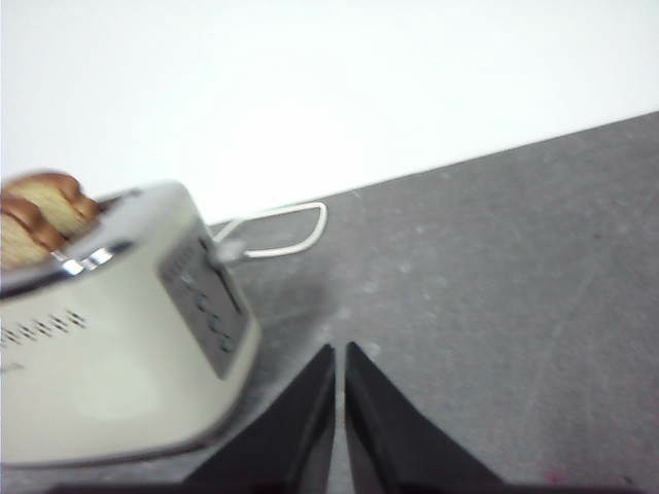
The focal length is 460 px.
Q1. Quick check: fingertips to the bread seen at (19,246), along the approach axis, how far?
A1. 7.7 in

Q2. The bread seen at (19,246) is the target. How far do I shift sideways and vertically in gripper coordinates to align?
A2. left by 8.7 in / down by 1.8 in

